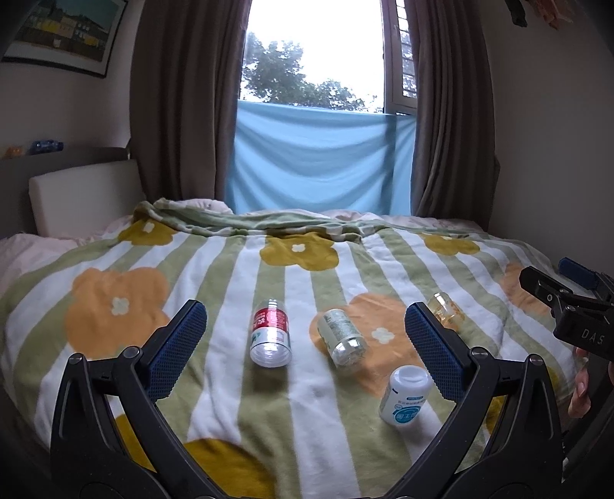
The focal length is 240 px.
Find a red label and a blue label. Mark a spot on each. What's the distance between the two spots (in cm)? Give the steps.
Red label: pixel (267, 318), depth ~ 37.4 cm
Blue label: pixel (403, 415), depth ~ 22.1 cm
Difference across the image ~ 21.3 cm
Depth difference = 37.4 - 22.1 = 15.3 cm
Distance = sqrt(difference across the image**2 + depth difference**2) = sqrt(21.3**2 + 15.3**2) = 26.2 cm
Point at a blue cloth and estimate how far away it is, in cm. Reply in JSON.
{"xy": [307, 158], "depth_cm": 123.8}
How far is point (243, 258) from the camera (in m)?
0.65
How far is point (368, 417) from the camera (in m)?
0.24
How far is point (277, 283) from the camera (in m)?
0.57
